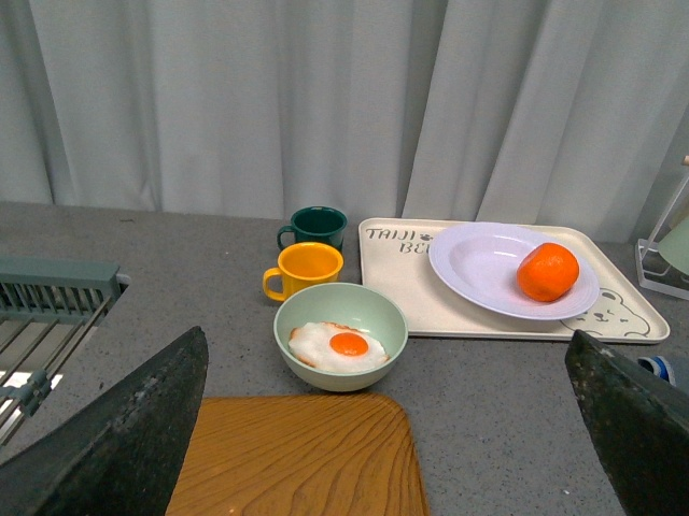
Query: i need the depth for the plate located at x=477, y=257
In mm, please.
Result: 659mm
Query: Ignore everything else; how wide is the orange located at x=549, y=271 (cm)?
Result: 7.5cm
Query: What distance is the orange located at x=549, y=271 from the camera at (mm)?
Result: 533mm
